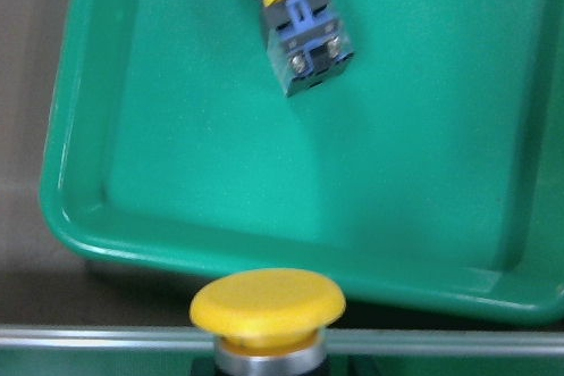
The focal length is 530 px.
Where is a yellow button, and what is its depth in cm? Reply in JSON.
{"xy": [264, 311], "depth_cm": 13.5}
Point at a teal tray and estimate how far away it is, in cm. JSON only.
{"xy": [430, 180], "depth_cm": 25.8}
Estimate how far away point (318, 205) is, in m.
0.259
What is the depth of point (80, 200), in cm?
24.5
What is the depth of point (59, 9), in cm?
26.5
